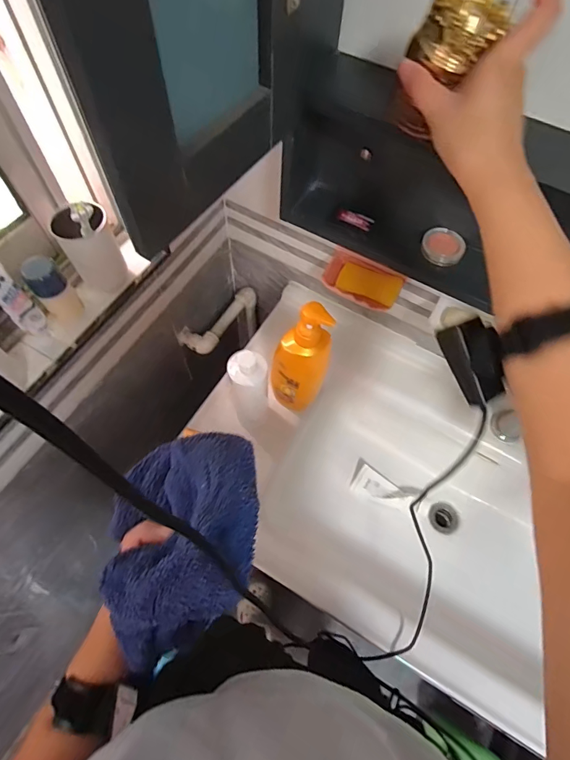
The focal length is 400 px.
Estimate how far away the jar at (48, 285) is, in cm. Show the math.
Endpoints: (30, 258), (74, 320)
Actual span ~ 11.1 cm
Span in pixels = sqrt((74 - 30)**2 + (320 - 258)**2) = 76 px
Depth = focal length * actual span / span in pixels = 400 * 11.1 / 76 = 58.4 cm
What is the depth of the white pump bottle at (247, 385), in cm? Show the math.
Endpoints: (247, 349), (247, 429)
Actual span ~ 12.6 cm
Span in pixels = 429 - 349 = 80 px
Depth = focal length * actual span / span in pixels = 400 * 12.6 / 80 = 63.0 cm
